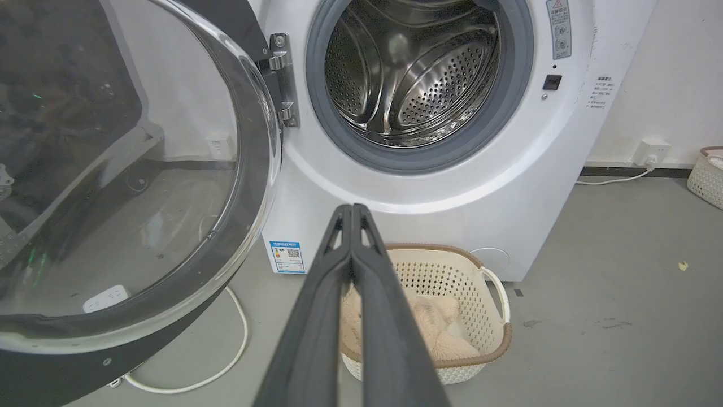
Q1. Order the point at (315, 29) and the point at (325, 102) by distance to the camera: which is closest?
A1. It's the point at (315, 29).

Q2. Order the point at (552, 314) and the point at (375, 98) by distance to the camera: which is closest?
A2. It's the point at (552, 314).

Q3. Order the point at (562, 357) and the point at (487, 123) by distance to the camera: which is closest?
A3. It's the point at (487, 123).

